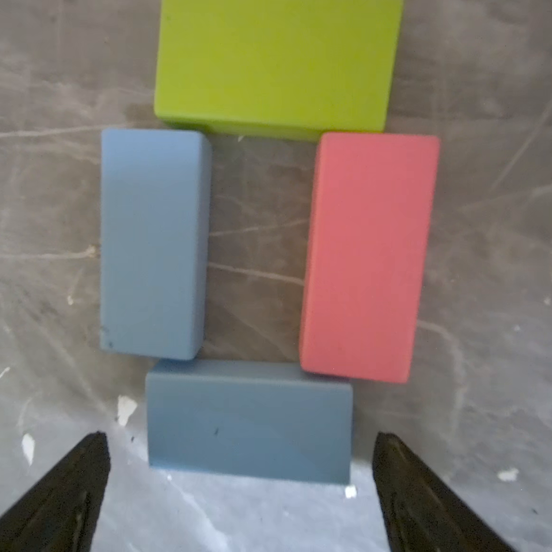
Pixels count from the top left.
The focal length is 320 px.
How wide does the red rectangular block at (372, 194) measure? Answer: Width-wise, the red rectangular block at (372, 194) comes in at 1.1 in.
